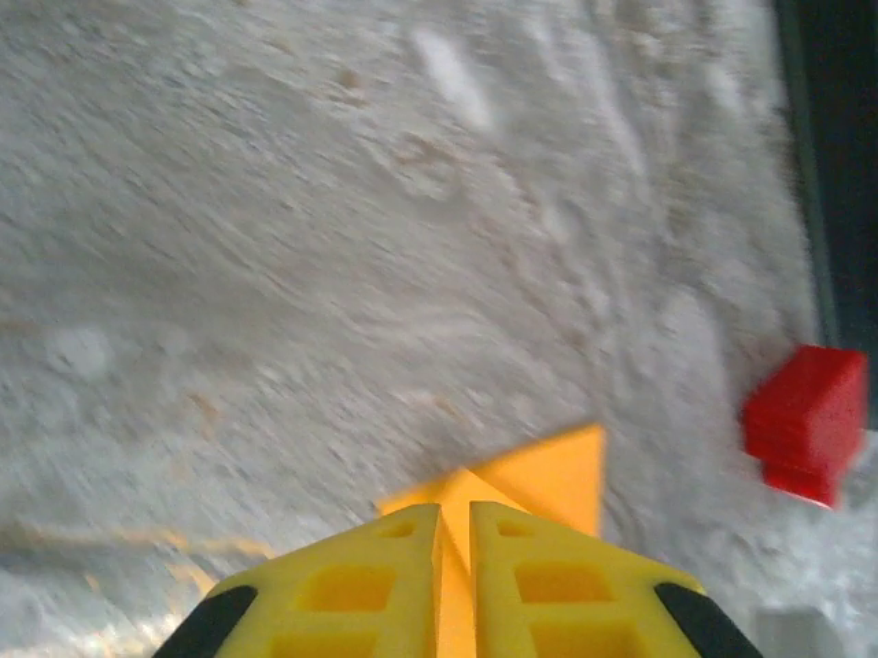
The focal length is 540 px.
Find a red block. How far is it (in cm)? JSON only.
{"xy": [803, 418], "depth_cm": 26.2}
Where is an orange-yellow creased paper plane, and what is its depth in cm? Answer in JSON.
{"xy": [546, 479], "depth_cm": 19.4}
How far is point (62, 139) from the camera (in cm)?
10.0
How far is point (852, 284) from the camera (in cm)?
30.9
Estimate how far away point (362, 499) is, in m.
0.15
